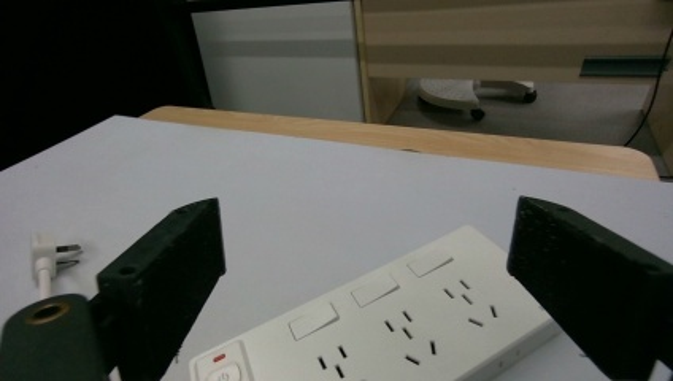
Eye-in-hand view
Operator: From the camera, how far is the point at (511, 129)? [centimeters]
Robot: 153.8 centimeters
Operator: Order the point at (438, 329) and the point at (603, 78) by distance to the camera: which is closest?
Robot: the point at (438, 329)
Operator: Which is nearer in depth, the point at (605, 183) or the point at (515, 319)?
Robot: the point at (515, 319)
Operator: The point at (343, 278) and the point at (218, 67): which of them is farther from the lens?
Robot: the point at (218, 67)
